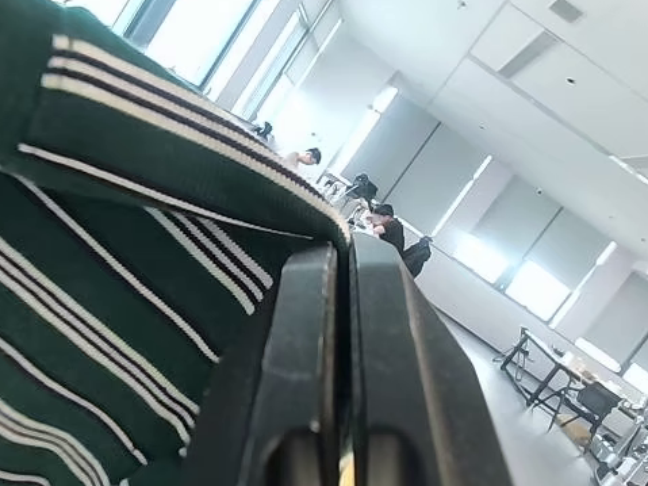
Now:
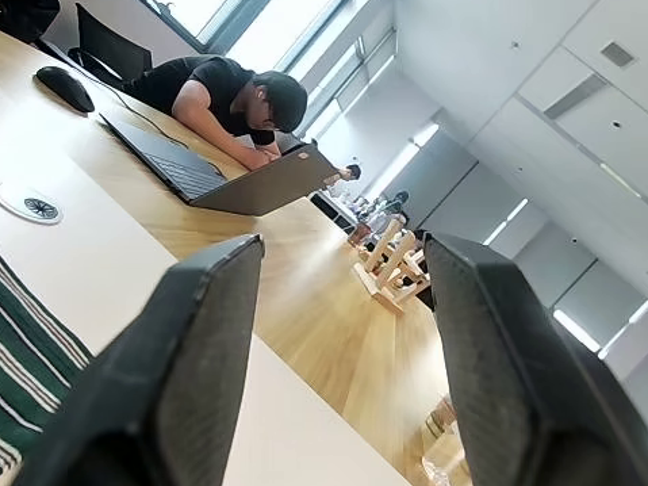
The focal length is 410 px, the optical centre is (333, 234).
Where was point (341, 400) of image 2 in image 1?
out of view
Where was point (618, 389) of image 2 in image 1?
on the gripper
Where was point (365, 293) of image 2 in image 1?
hidden
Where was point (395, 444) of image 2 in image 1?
out of view
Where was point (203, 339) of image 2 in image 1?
on the gripper
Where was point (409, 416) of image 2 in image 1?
out of view
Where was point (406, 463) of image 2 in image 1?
out of view
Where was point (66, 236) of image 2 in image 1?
out of view
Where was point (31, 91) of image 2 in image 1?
out of view
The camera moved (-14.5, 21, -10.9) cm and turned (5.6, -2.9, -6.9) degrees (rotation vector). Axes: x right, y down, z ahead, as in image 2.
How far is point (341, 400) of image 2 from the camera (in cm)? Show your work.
Match in image 1: out of view, so can't triangulate
Estimated depth ~ 51.6 cm
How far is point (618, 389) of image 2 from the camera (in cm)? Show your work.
Match in image 1: it moves with the camera, so can't triangulate
Estimated depth ~ 5.9 cm
